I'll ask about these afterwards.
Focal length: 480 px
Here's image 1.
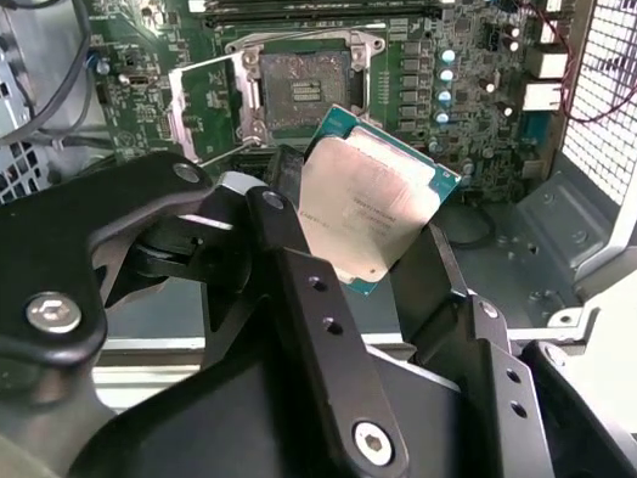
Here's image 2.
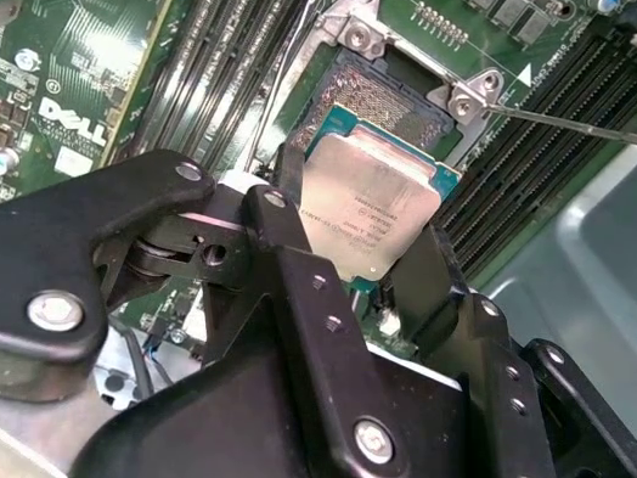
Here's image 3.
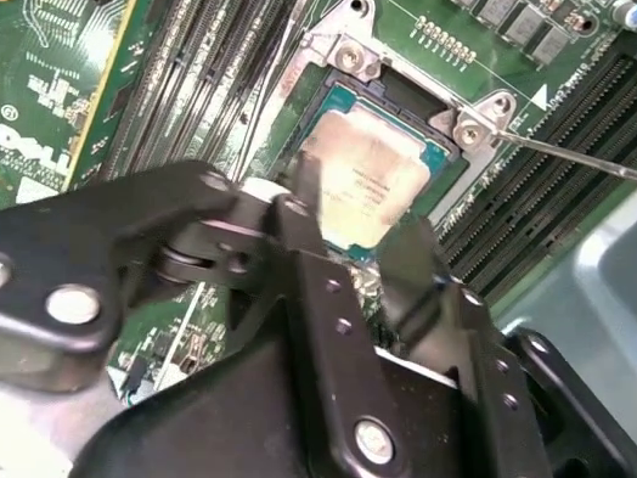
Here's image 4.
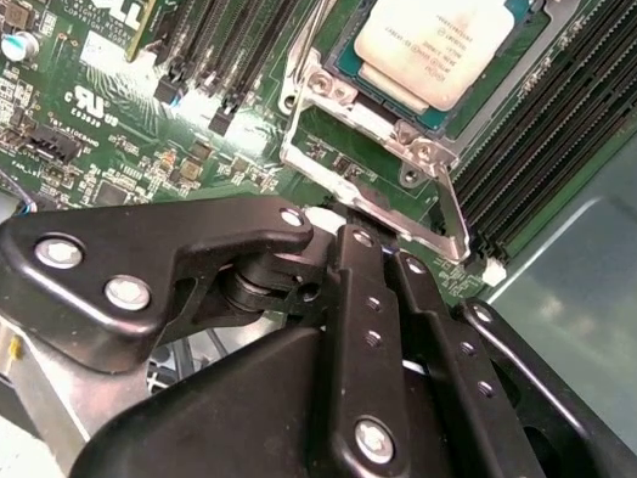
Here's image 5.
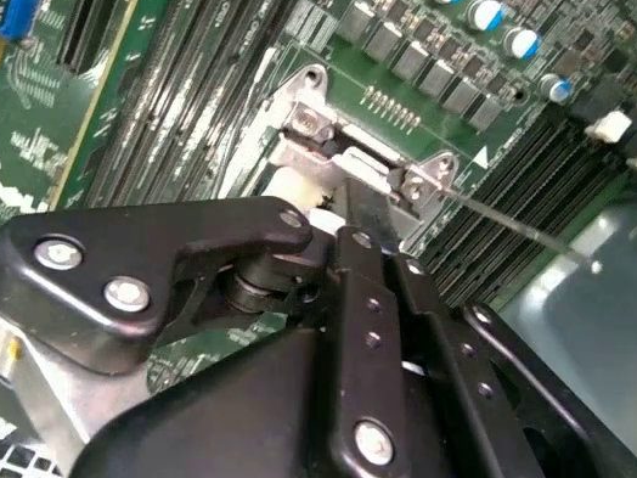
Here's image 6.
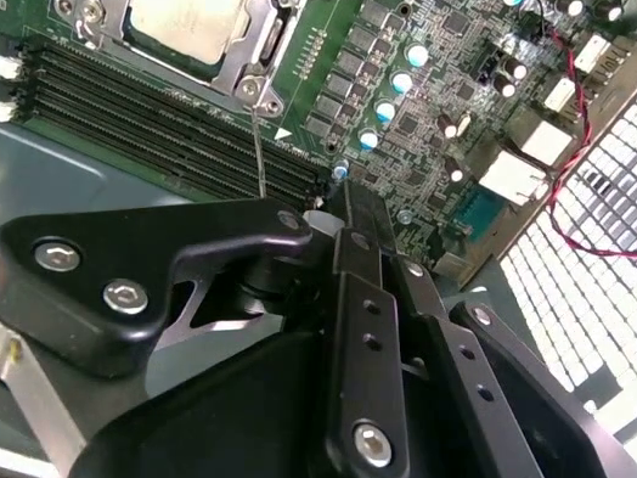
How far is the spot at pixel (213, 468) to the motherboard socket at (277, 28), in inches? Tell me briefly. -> Estimated: 7.0 in.
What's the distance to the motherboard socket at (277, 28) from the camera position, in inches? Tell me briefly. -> 7.7 in from the camera.
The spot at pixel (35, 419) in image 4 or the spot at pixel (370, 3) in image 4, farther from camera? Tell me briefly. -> It's the spot at pixel (370, 3) in image 4.
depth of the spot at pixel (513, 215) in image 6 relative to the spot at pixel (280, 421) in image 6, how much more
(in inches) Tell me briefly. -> Depth difference is 5.7 in.
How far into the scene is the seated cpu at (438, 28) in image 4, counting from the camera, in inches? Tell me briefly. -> I'd estimate 6.3 in.
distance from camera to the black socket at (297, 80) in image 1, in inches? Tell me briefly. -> It's roughly 12.6 in from the lens.
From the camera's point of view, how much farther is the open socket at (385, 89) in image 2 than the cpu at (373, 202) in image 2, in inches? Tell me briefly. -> Just about 1.3 in.
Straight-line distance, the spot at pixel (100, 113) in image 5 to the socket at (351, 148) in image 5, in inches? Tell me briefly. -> Estimated: 3.1 in.
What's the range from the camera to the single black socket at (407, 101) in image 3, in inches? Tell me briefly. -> Somewhere near 6.1 in.
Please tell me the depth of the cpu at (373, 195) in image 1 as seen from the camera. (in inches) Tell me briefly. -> That's 5.7 in.
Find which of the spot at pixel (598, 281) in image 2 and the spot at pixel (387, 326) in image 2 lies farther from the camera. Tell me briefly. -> The spot at pixel (387, 326) in image 2 is the more distant one.
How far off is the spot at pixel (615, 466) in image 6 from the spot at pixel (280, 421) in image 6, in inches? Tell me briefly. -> Approximately 2.4 in.
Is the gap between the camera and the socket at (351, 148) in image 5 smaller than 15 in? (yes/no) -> yes
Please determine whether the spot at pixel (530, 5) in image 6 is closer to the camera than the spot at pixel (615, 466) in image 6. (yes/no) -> no
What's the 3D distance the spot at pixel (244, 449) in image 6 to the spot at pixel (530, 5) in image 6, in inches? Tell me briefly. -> Roughly 7.8 in.
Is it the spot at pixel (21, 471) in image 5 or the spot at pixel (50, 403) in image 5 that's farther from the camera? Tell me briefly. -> My answer is the spot at pixel (21, 471) in image 5.
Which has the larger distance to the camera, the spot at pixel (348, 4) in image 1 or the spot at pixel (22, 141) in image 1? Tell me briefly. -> The spot at pixel (22, 141) in image 1 is more distant.
